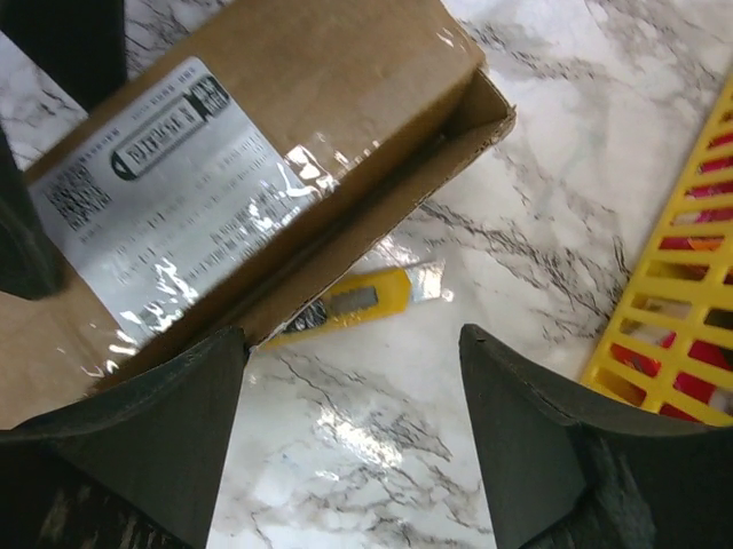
Question: Pushing the box @ (225, 188) rightward: does that bring it nearer the image centre? Answer in JSON.
Answer: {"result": "yes"}

Question: Viewed in portrait after an anticlockwise quarter-turn, does the box @ (225, 188) lie toward the top or bottom? Answer in JSON.
Answer: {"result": "bottom"}

